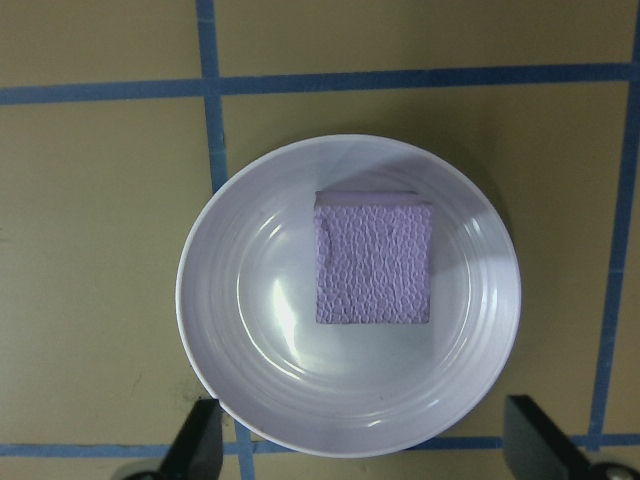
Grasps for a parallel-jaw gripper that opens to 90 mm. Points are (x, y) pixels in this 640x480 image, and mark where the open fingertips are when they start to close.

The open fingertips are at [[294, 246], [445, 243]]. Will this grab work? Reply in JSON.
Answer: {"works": true}

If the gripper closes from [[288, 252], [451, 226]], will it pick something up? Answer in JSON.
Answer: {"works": true}

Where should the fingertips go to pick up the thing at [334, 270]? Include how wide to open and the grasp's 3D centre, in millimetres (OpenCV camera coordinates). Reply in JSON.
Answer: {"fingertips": [[297, 250], [441, 249]], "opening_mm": 77, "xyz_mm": [24, 7, 247]}

